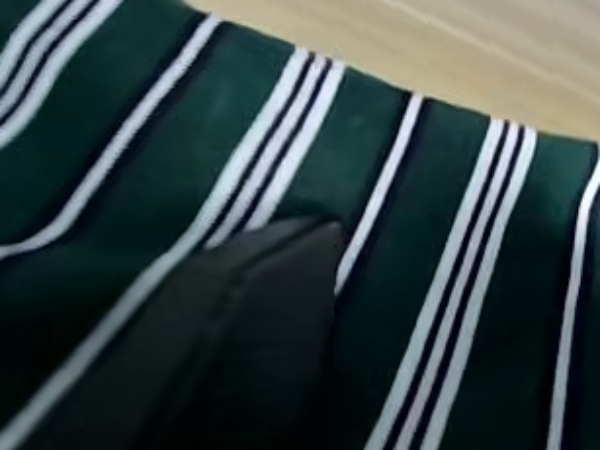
(1) Between the spot at x=260, y=51 and the striped cloth at x=96, y=190, how far is it (millimetres)? Number only.
Solution: 47
(2) Need depth of the spot at x=180, y=126 from the camera. I need it in millimetres. Number only.
Solution: 127
